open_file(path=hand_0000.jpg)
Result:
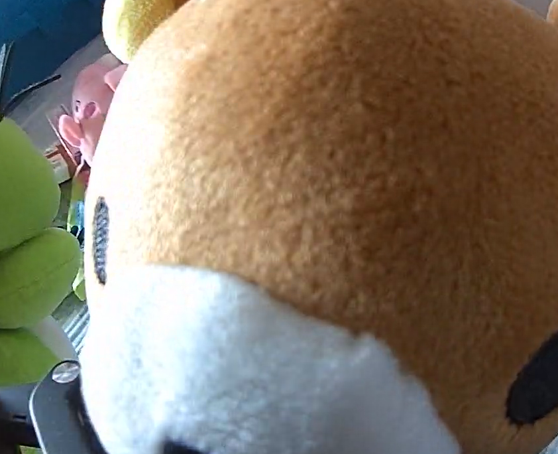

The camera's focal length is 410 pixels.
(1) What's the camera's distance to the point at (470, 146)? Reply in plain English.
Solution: Roughly 4.5 centimeters from the viewpoint.
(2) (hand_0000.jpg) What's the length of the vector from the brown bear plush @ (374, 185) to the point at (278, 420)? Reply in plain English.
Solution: 3.0 centimeters
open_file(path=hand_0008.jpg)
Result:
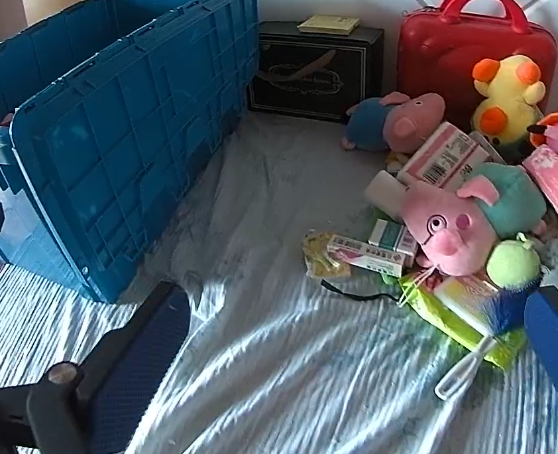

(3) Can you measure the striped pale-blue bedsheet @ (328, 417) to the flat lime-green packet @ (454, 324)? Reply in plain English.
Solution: I get 17.3 centimeters.
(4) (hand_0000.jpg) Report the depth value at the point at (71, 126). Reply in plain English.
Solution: Maybe 36.1 centimeters.
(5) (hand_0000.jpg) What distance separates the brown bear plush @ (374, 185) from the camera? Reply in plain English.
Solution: Looks like 4.5 centimeters.
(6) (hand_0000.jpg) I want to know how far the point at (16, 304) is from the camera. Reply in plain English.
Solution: 15.6 centimeters or so.
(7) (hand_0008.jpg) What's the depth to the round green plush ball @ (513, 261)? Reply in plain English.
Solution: Estimated at 39.9 centimeters.
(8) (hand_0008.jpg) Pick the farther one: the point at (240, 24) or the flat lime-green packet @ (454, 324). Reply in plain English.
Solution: Farther: the point at (240, 24)
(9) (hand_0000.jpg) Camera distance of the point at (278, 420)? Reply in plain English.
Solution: 4.5 centimeters, roughly.
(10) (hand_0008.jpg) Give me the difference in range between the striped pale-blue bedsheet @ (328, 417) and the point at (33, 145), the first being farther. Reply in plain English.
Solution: 7.8 centimeters more distance.
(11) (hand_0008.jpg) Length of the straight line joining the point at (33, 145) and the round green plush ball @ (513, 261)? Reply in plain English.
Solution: Approximately 50.0 centimeters.
